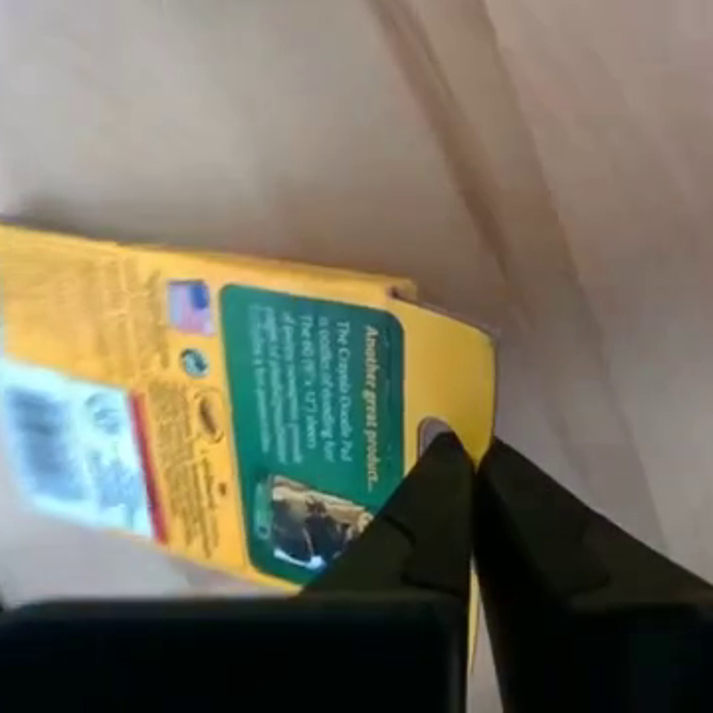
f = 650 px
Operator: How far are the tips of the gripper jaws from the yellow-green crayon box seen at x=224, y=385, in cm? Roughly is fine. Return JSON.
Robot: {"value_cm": 6}
